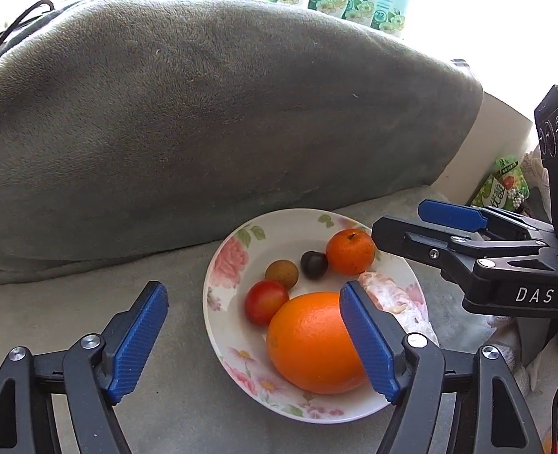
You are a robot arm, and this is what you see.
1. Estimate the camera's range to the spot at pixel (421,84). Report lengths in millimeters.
It's about 224 mm away.
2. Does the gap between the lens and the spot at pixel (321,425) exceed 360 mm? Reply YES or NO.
NO
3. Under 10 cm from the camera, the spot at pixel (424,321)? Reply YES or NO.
NO
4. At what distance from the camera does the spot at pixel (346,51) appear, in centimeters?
It's roughly 16.7 cm from the lens.
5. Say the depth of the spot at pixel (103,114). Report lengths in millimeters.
The spot at pixel (103,114) sits about 110 mm away.
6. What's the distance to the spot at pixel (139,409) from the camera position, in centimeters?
Estimated at 13.6 cm.
